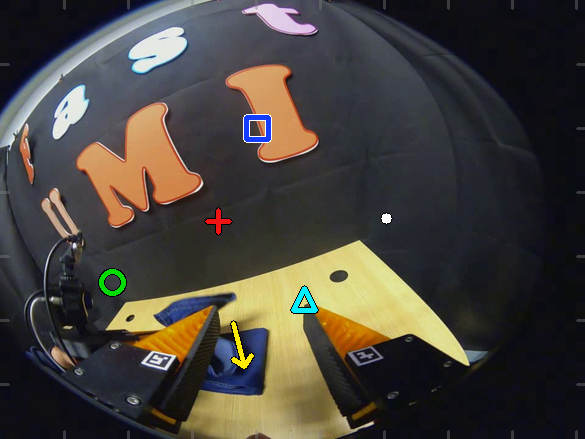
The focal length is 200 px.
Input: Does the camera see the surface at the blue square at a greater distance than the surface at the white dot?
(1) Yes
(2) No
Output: 2
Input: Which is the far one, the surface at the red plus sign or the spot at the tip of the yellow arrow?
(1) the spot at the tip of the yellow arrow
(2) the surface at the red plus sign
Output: 2
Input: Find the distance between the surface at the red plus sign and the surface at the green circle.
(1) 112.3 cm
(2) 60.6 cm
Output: 2
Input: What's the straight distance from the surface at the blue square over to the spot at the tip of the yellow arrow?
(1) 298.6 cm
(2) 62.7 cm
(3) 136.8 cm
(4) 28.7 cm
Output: 2
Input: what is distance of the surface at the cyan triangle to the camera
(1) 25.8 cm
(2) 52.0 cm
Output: 2
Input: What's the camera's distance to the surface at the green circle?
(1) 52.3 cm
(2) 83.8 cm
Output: 1
